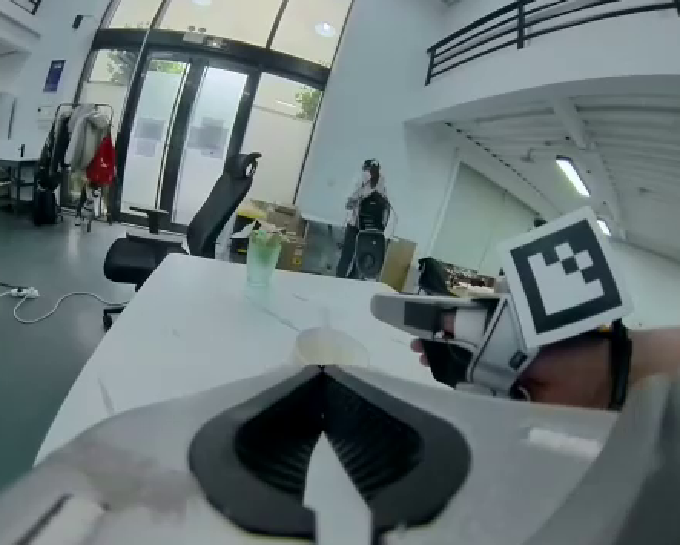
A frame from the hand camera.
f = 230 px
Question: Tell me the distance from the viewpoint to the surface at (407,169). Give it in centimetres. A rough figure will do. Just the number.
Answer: 303

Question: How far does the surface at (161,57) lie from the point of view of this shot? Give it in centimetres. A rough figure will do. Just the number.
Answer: 171

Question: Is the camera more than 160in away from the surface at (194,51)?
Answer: No

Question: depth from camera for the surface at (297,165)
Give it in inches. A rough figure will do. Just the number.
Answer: 114

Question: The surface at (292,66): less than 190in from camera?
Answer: Yes

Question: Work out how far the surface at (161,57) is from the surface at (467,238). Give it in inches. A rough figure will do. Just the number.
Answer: 216

